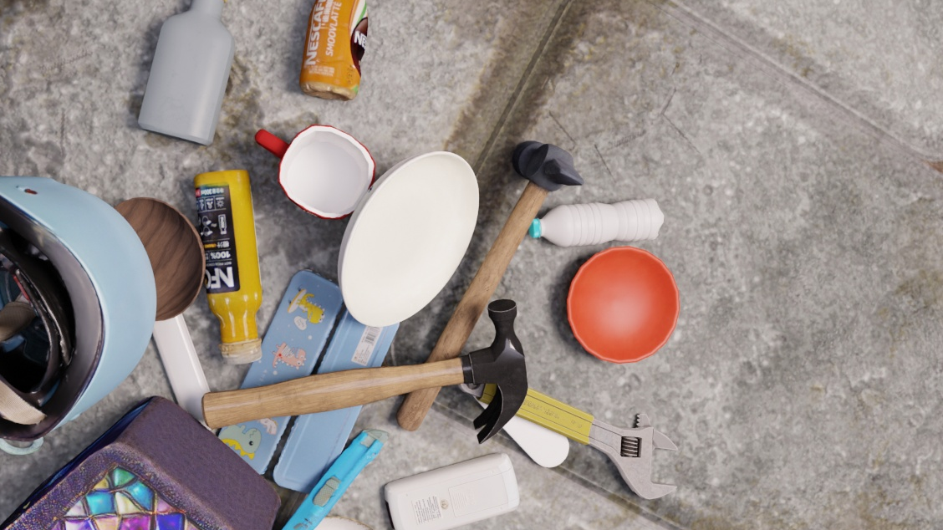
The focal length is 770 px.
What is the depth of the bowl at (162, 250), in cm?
73.9
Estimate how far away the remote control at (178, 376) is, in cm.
76.5
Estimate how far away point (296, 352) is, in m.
0.750
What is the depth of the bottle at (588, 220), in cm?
79.9
